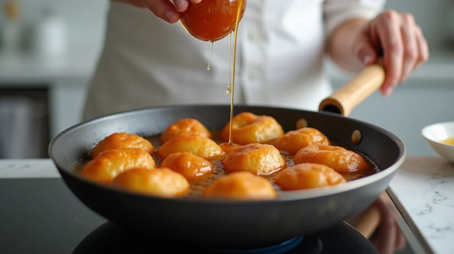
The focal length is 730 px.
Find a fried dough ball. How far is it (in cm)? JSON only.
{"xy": [331, 158], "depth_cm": 61.5}
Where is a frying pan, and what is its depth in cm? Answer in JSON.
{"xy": [236, 214], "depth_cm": 48.3}
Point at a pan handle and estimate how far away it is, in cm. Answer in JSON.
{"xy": [355, 90], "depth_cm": 76.6}
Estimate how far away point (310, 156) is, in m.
0.621
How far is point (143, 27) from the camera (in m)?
0.944
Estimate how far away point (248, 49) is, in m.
0.919
